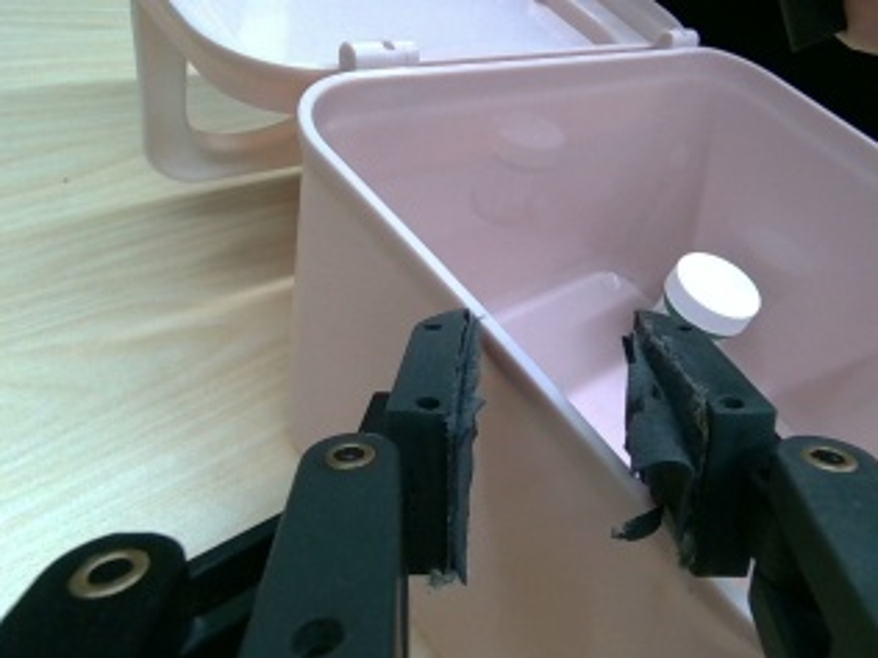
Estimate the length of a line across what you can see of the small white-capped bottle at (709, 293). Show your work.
Actual size ~ 3.9 cm
Edge pixels: (671, 275), (754, 314)
Size in the image = sqrt((754 - 671)**2 + (314 - 275)**2) = 92 px
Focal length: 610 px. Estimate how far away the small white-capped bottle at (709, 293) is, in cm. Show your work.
Depth = focal length * actual size / size in the image = 610 * 3.9 / 92 = 25.9 cm
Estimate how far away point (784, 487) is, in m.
0.066
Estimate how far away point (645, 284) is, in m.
0.329
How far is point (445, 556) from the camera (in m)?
0.079
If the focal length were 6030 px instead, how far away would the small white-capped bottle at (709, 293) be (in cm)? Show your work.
Depth = focal length * actual size / size in the image = 6030 * 3.9 / 92 = 255.6 cm
